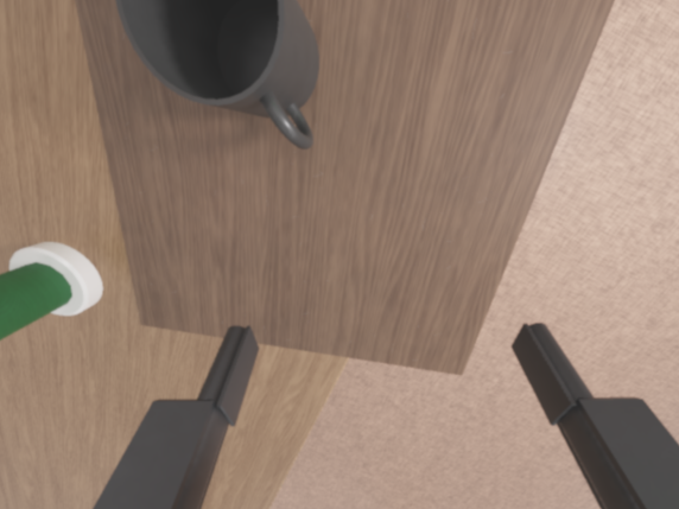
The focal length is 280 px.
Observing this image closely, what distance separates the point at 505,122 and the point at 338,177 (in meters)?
0.16

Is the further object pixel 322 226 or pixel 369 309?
pixel 369 309

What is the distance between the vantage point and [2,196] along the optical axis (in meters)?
0.33

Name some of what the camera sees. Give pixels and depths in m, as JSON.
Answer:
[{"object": "mug", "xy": [226, 44], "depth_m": 0.245}]

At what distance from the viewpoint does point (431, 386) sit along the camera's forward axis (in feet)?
3.87

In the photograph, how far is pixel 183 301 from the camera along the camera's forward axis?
35.6 cm

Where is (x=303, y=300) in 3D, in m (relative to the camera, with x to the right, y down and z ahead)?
(-0.041, 0.057, 0.336)

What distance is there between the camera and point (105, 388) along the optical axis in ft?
1.43

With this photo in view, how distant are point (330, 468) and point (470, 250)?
5.449 ft

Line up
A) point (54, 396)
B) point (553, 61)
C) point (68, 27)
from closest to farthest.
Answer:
point (553, 61) < point (68, 27) < point (54, 396)

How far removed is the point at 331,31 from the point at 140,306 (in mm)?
374

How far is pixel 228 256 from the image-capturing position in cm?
32.5

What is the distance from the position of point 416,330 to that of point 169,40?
34.1 cm

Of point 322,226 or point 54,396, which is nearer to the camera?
point 322,226

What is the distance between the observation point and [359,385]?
48.13 inches

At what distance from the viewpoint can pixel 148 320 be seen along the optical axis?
0.37 meters

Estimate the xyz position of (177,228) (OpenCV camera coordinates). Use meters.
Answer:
(-0.177, -0.027, 0.319)

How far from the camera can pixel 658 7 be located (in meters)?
0.66
